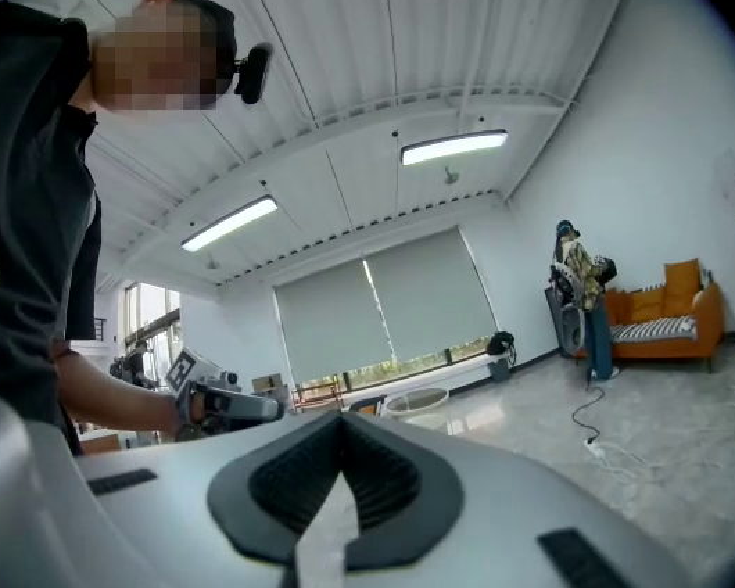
In the real scene, the surface at (321, 174) and the surface at (520, 284) are separated by 3.35m, point to point.
Along the camera's viewing axis, the surface at (376, 150) is 1.98m out.
From the lens, the surface at (520, 284) is about 3.08m away.
